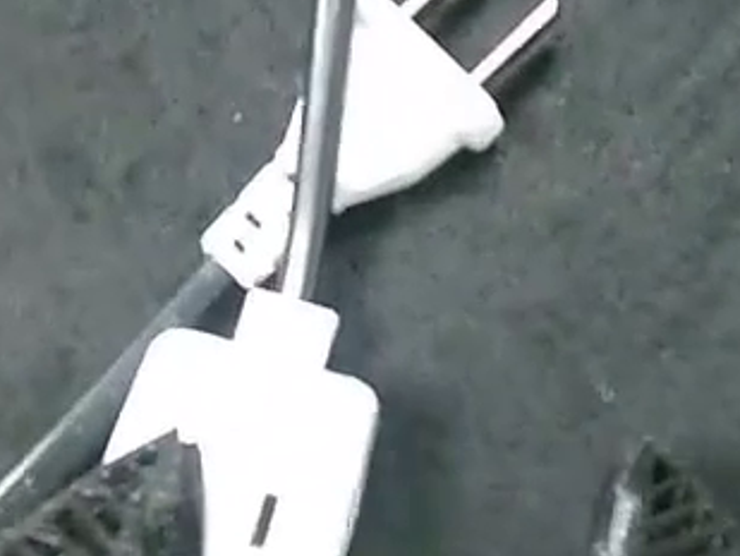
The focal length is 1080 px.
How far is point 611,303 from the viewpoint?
0.472ft

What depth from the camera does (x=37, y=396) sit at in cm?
14.9

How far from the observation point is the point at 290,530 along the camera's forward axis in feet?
0.385

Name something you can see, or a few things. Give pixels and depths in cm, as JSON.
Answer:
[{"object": "white two-prong plug", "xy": [413, 97], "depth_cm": 13.9}, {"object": "white outlet socket", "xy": [247, 554], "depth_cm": 11.8}]

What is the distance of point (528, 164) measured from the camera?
147 millimetres

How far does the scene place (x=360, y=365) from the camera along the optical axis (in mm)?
146

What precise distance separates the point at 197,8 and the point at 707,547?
98mm

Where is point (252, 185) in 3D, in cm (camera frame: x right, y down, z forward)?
(-1.6, -1.2, 14.7)

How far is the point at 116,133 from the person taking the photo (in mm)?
153

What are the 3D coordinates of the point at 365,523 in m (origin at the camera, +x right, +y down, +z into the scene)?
(-0.001, 0.033, 0.143)

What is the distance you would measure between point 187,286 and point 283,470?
0.040 meters

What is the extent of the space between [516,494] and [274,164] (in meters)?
0.054

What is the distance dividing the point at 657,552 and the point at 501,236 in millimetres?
51

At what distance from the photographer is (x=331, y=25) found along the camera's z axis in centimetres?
14.4

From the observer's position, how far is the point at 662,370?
0.466ft
